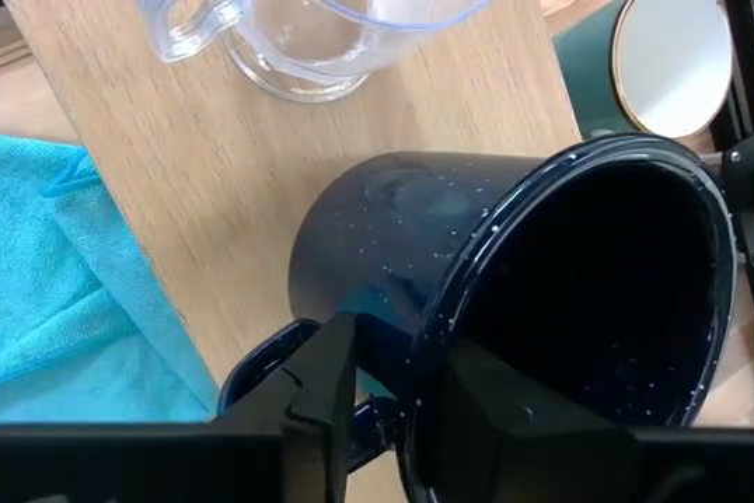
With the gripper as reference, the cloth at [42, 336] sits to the left.
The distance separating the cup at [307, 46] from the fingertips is 116 mm.
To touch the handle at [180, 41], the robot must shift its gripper 55 mm to the left, 68 mm up and 34 mm forward.
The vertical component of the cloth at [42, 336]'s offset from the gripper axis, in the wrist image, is 84 mm down.
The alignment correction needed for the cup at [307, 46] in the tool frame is 26 mm to the left and 71 mm up.
